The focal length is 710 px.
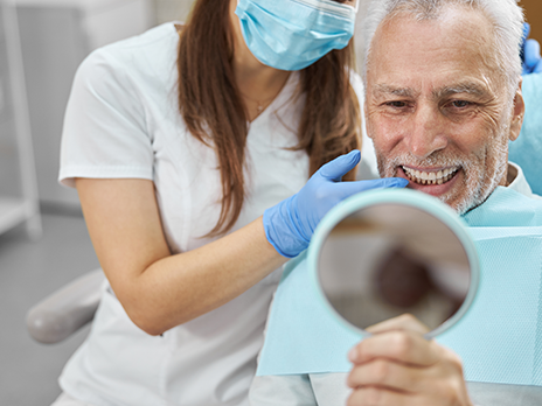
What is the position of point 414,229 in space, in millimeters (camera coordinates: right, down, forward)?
(126, 23, 626)

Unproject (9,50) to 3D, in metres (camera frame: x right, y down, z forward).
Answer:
(-1.15, -0.67, 3.12)

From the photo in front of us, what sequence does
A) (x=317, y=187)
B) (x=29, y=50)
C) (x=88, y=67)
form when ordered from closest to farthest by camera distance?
(x=317, y=187) → (x=88, y=67) → (x=29, y=50)

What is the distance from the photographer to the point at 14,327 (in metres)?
2.64

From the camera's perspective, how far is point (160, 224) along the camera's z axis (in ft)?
4.04

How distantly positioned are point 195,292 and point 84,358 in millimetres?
405

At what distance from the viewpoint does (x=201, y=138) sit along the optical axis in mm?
1250

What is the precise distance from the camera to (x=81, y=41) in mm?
3252

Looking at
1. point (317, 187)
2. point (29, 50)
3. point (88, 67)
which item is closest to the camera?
point (317, 187)

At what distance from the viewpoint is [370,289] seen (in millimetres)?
646

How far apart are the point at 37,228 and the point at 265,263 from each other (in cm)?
252

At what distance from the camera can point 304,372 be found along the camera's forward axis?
1.07 meters

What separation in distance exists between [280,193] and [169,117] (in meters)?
0.24

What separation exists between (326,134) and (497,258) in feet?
1.42

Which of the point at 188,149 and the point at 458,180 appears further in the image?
the point at 188,149

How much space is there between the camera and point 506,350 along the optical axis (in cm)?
96

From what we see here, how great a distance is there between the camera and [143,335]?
1.30 metres

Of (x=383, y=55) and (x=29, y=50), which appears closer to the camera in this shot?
(x=383, y=55)

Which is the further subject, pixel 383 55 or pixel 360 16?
pixel 360 16

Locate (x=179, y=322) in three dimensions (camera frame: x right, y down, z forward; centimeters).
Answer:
(-15, 20, 117)

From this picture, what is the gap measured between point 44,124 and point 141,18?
0.75 m

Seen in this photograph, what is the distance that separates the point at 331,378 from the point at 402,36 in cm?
50

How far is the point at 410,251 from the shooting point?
25.3 inches
